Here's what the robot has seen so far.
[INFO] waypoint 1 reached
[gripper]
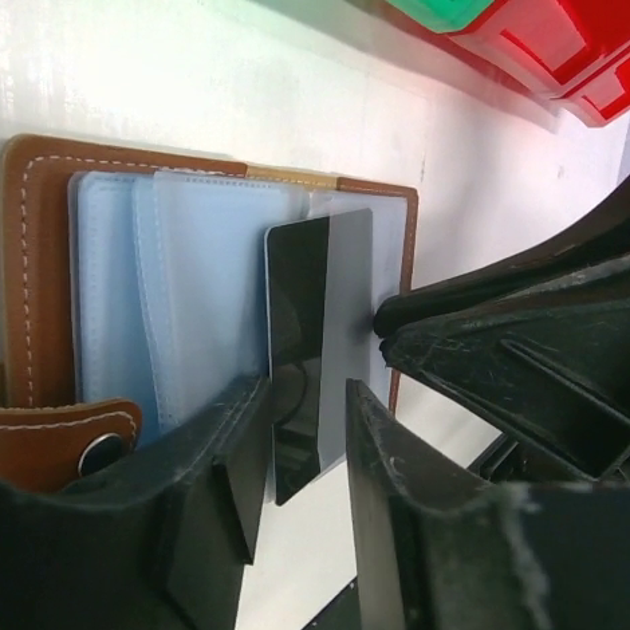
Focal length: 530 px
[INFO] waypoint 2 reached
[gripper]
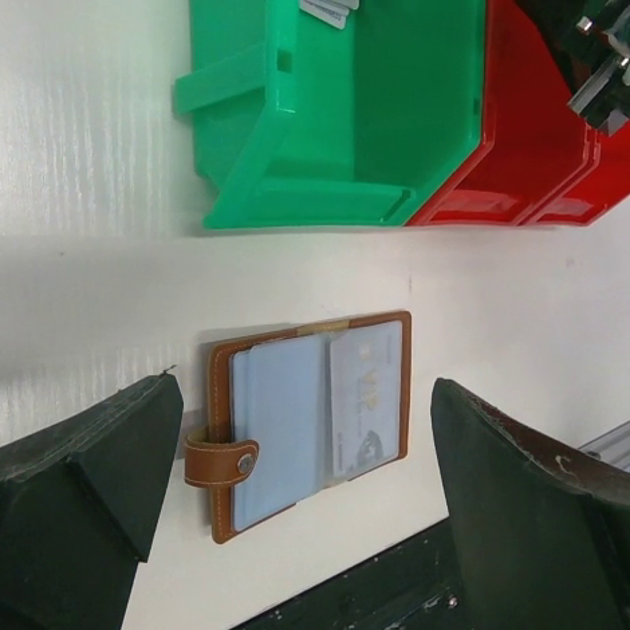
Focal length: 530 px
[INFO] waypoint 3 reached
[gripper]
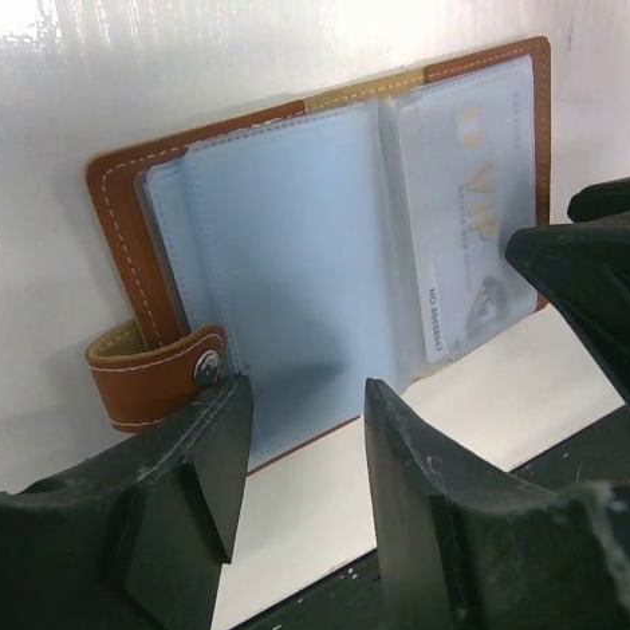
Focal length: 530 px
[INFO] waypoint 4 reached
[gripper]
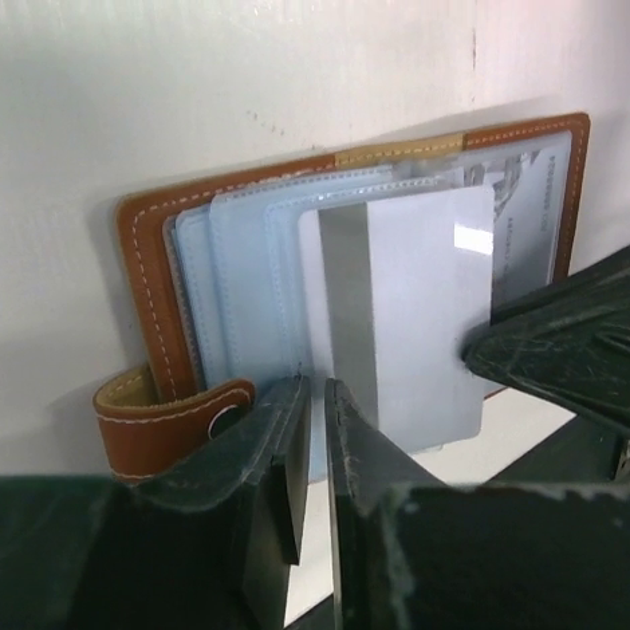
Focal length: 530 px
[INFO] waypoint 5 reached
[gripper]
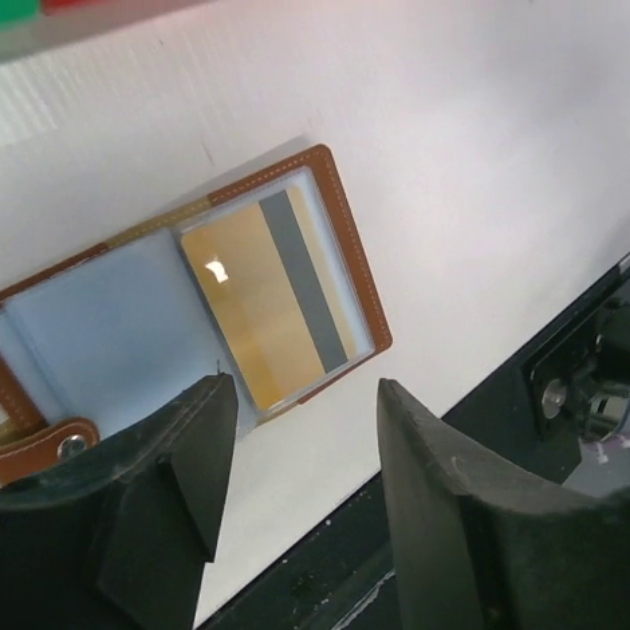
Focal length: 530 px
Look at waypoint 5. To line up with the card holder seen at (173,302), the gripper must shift left.
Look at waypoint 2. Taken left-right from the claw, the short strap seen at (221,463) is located 41 mm to the left.
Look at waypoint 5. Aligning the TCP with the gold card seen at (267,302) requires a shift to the left.
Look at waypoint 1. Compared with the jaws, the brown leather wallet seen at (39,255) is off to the left.
